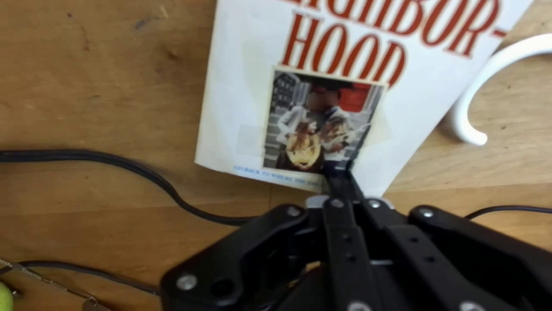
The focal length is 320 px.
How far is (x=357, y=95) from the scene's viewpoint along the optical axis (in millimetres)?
138

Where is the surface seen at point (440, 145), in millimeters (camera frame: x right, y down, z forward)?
(89, -6, 174)

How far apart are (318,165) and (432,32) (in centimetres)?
7.7

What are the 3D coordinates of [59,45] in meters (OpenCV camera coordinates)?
(-0.101, -0.052, 0.147)

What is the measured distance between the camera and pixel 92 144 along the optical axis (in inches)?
7.30

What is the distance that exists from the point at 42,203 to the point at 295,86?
0.674ft

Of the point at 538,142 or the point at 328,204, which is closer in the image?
the point at 328,204

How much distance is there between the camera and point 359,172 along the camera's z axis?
0.167m

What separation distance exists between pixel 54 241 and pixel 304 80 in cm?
24.8

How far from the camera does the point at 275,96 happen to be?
0.456ft

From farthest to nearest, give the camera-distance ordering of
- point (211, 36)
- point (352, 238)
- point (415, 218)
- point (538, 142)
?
point (538, 142)
point (211, 36)
point (415, 218)
point (352, 238)

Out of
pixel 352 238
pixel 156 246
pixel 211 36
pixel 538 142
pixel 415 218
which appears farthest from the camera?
pixel 156 246

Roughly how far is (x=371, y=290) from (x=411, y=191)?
140 millimetres

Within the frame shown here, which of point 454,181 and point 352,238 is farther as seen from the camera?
point 454,181

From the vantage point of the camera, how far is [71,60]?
15.1cm

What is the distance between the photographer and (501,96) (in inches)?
6.00

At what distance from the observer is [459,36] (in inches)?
4.68

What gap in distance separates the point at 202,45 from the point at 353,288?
11.9 cm

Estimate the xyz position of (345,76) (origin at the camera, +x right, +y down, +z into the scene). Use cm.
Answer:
(2.8, -3.3, 13.2)

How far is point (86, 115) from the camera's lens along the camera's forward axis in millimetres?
172

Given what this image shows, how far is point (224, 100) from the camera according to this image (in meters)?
0.142

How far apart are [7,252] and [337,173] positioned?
29.0 cm

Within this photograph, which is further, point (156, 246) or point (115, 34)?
point (156, 246)
